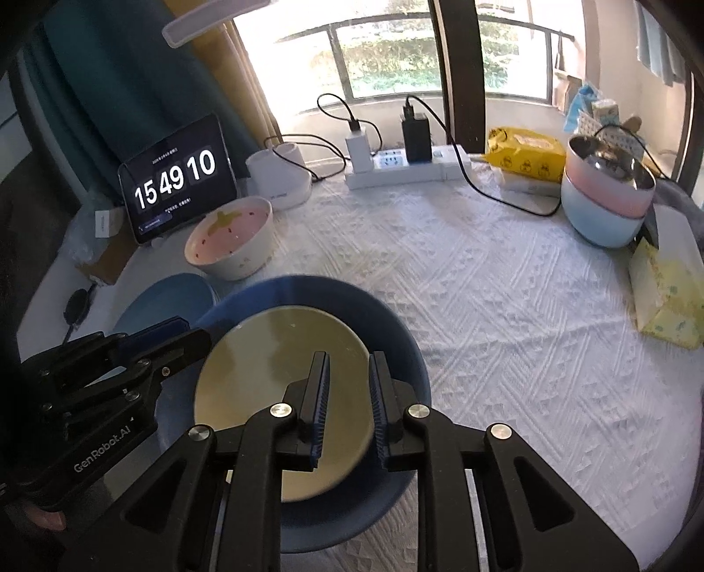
The point at <312, 102> has a depth from the camera of 158 centimeters.
The camera depth at the point at <478, 232> is 27 centimeters.
From where the picture was taken, the point at <239, 84> is about 31 centimeters away.
The front-to-back separation from the point at <524, 201> back to the point at <551, 125> is 91 centimeters.
Measured from the camera, the closer of the point at <189, 179> and the point at <435, 222> is the point at <435, 222>.
